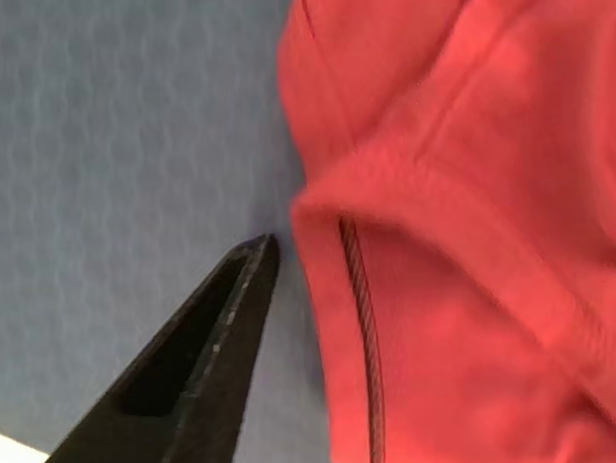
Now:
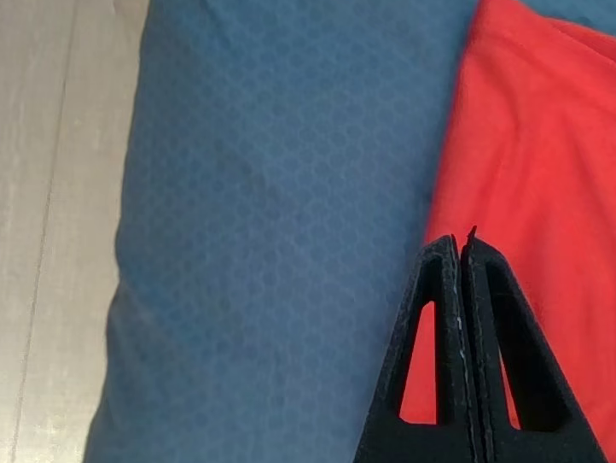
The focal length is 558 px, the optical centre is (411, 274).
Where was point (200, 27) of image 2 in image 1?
out of view
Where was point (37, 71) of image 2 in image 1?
out of view
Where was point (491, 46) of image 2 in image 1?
out of view
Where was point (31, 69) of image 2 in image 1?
out of view
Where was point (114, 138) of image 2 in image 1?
out of view
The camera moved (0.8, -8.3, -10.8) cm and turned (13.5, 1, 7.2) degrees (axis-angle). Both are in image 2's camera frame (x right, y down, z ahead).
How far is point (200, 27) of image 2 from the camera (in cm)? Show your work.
Same point in image 1: out of view, so can't triangulate
Depth: about 23.5 cm
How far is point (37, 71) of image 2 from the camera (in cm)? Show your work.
Same point in image 1: out of view, so can't triangulate
Depth: about 77.9 cm
